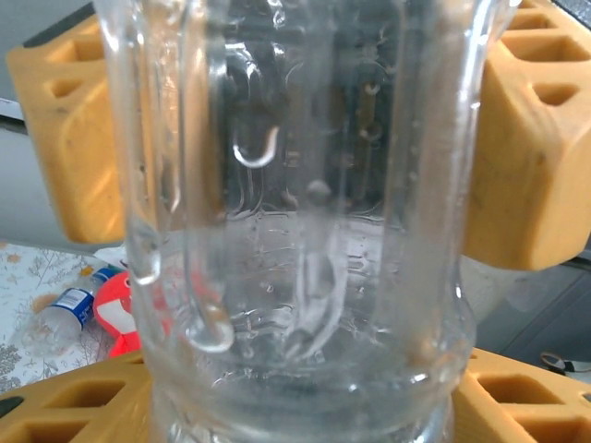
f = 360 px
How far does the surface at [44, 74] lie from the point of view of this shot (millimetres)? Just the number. 54
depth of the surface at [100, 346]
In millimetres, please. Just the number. 528
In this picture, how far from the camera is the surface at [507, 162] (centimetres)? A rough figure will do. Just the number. 4
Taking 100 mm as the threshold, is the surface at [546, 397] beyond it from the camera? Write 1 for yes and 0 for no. 0
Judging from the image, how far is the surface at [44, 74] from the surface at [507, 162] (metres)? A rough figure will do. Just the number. 0.07
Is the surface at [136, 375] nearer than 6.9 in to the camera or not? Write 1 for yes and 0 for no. 1
